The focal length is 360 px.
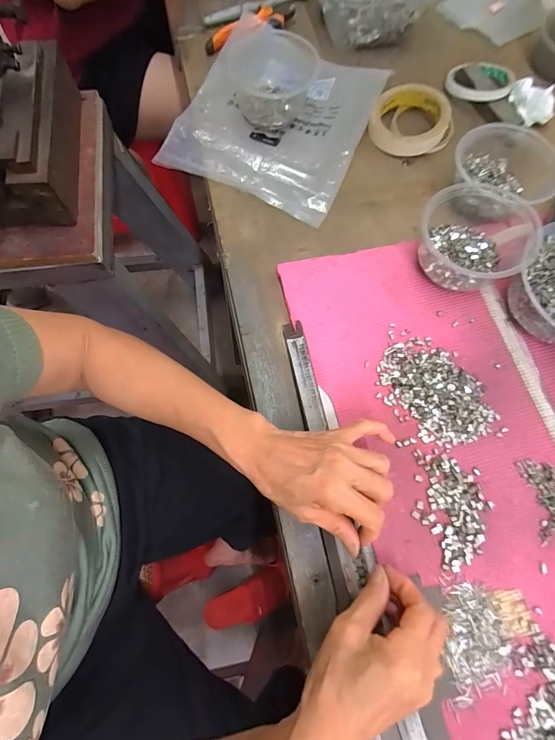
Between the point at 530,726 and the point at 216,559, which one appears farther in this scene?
the point at 216,559

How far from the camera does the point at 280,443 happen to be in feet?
1.026

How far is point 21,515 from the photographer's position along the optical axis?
23.6 cm

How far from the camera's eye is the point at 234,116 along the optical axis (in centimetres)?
48.7

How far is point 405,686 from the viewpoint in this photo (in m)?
0.244

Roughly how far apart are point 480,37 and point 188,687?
40.25 inches

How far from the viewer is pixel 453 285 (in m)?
0.408

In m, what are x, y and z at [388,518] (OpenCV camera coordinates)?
(0.103, 0.139, 0.349)

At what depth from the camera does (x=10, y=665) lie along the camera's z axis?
0.221 meters

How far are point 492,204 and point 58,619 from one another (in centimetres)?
59.7

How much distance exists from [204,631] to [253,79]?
1.143 m

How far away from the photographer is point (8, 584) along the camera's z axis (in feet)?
0.752

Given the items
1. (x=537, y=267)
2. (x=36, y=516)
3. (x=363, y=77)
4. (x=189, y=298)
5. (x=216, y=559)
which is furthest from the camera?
(x=189, y=298)

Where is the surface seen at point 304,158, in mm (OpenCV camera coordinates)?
(32, -280, 475)

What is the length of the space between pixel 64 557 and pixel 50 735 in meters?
0.274

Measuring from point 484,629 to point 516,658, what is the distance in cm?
3.1

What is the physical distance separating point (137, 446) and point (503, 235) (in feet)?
1.802

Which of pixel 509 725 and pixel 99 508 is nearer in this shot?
pixel 509 725

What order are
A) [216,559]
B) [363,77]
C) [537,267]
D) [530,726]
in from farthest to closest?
[216,559] → [363,77] → [537,267] → [530,726]

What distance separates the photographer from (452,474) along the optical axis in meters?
0.362

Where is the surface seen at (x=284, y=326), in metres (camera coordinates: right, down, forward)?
(0.005, -0.049, 0.404)

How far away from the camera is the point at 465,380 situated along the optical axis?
1.268 ft

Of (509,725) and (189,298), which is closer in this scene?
(509,725)
